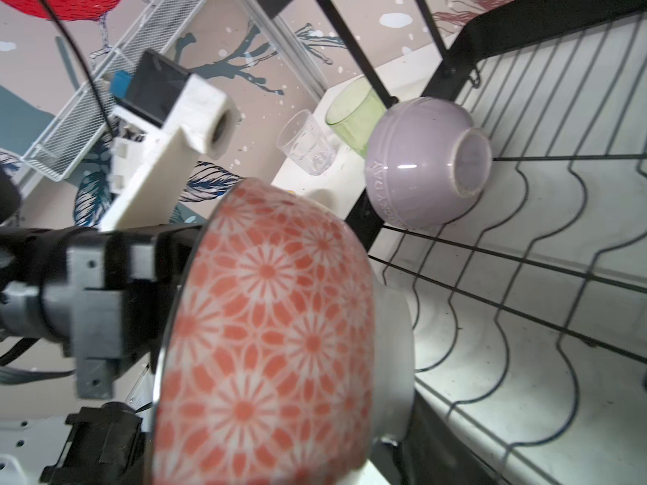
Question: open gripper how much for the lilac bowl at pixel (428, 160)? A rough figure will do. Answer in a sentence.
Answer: The lilac bowl at pixel (428, 160) measures 10cm across.

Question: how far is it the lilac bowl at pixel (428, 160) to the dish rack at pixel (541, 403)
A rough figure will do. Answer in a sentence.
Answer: The distance from the lilac bowl at pixel (428, 160) to the dish rack at pixel (541, 403) is 17cm.

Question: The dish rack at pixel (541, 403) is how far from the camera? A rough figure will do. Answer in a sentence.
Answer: From the lens, the dish rack at pixel (541, 403) is about 17cm away.

